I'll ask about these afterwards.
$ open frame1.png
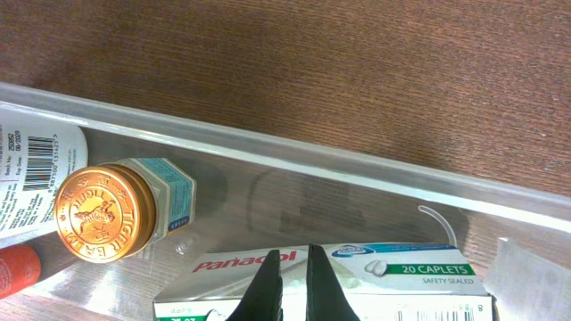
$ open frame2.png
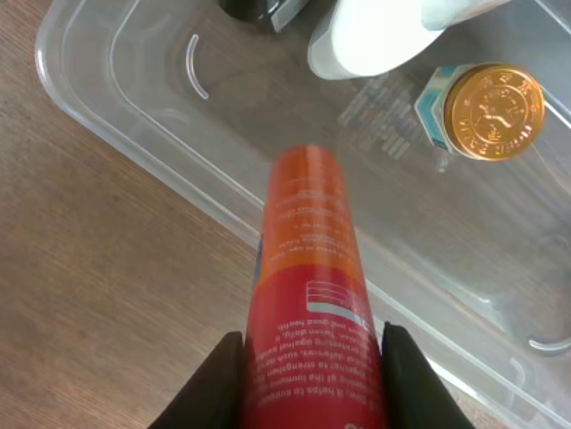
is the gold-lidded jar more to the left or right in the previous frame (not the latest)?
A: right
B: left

B

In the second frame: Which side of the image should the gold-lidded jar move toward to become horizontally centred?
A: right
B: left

B

